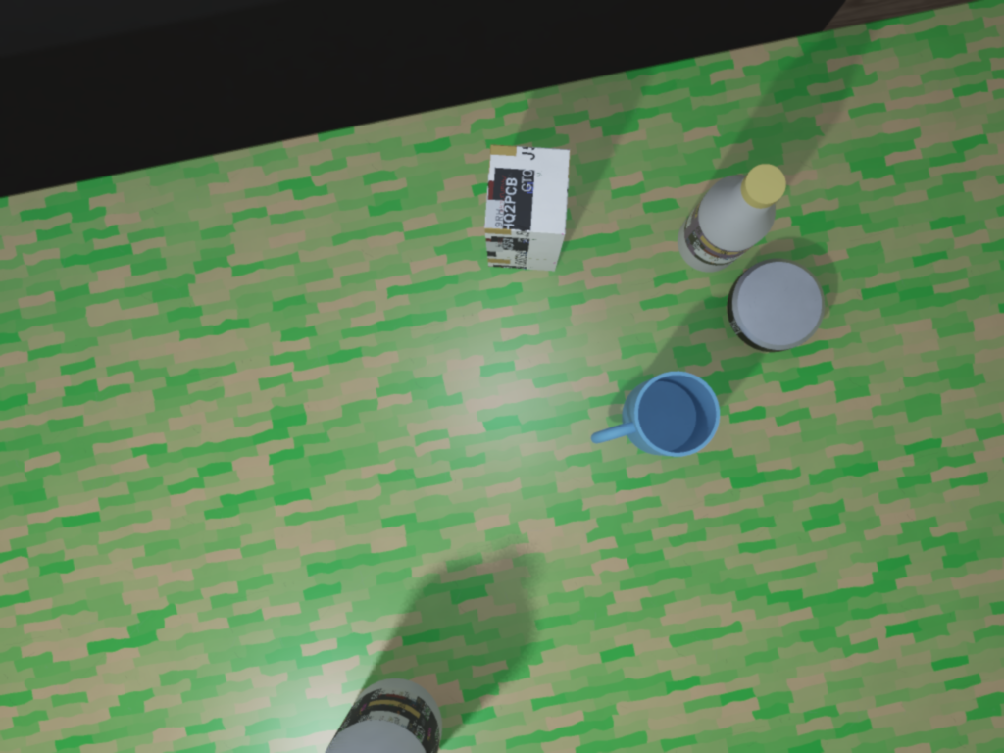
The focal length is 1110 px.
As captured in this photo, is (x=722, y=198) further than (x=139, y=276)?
No

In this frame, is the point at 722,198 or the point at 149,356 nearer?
the point at 722,198

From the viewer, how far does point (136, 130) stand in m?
1.721

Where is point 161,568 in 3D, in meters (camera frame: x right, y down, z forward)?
(-0.319, 0.179, 1.037)

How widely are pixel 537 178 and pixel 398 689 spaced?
1.523ft

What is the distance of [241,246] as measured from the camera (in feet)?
3.463

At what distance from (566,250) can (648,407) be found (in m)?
0.168

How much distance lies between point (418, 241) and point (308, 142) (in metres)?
0.143

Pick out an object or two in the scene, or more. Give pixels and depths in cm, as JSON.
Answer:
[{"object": "bottle", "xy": [730, 218], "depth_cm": 88.5}, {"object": "mug", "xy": [668, 416], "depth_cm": 104.0}]

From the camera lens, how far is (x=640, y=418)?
1.040 meters

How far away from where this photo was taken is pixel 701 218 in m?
0.927

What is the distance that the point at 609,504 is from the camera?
3.410 ft

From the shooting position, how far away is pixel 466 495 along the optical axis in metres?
1.040

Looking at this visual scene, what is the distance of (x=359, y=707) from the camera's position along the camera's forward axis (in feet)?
3.081

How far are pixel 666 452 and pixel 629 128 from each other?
0.326 meters

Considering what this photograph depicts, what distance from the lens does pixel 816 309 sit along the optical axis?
1.015 metres

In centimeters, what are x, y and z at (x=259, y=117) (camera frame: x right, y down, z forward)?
(-38.8, -41.5, 177.3)
